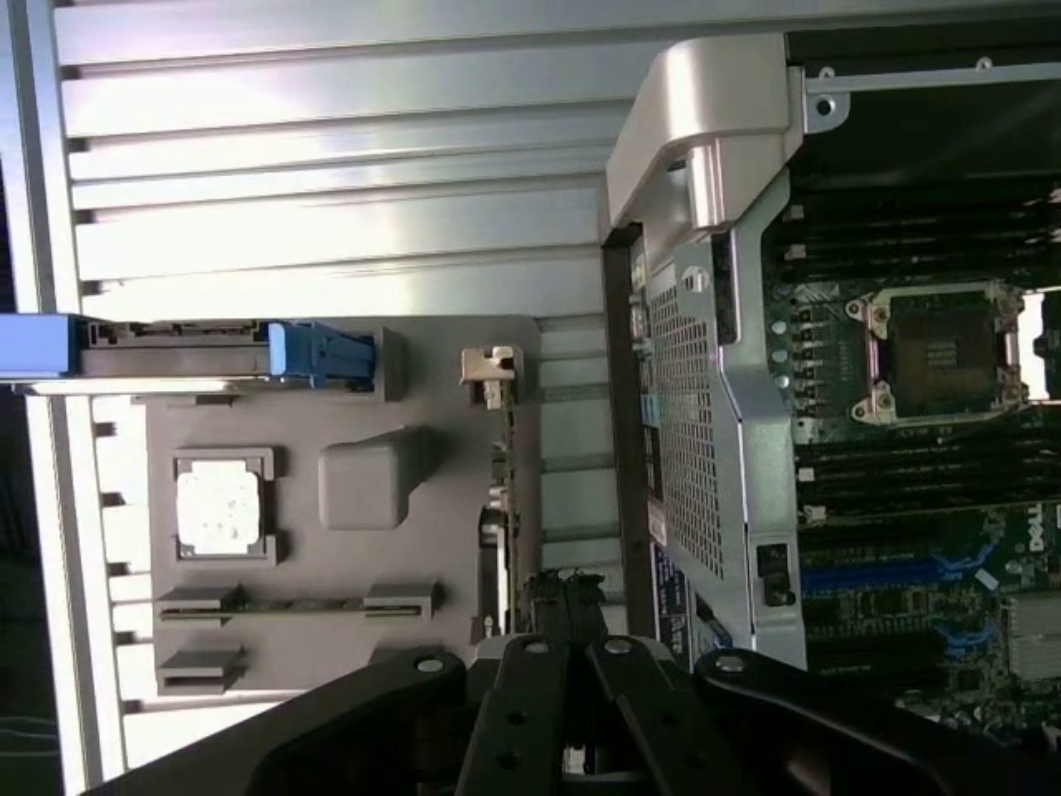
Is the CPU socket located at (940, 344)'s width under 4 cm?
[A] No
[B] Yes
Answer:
[A]
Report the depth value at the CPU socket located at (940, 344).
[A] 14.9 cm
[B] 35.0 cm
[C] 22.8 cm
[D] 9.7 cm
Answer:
[B]
